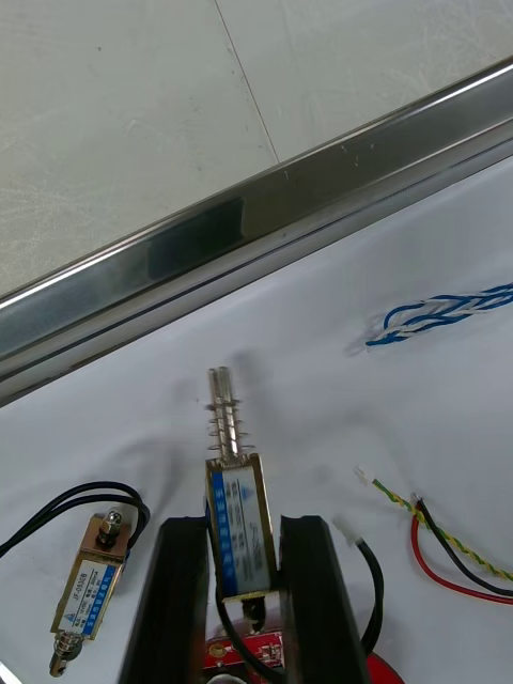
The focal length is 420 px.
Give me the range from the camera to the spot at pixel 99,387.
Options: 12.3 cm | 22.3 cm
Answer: 12.3 cm
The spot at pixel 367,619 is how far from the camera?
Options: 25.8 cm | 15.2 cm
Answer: 15.2 cm
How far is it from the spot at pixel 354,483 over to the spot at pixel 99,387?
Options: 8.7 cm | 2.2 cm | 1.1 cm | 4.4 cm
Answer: 8.7 cm
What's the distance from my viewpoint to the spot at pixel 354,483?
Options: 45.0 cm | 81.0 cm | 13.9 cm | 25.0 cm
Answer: 13.9 cm
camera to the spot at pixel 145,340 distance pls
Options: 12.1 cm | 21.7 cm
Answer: 12.1 cm
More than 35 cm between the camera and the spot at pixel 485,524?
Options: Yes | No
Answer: No
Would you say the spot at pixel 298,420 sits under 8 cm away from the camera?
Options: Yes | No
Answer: No
